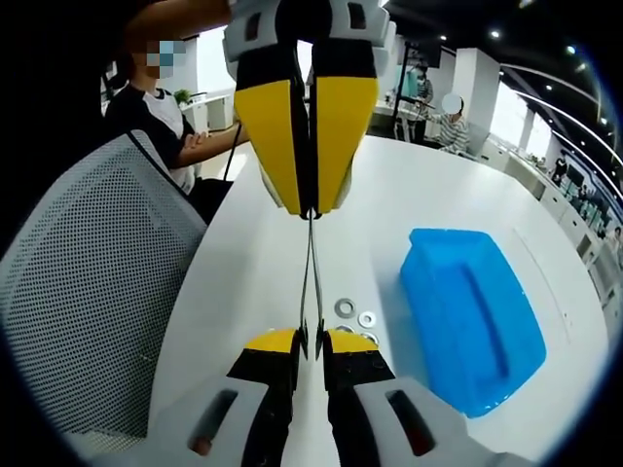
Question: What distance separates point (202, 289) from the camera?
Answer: 0.174 m

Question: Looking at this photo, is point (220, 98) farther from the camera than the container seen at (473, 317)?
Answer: Yes

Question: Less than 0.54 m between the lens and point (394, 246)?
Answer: Yes

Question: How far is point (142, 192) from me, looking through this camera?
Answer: 0.157 m

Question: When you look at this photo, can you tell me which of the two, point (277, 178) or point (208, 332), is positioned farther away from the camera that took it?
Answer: Point (208, 332)

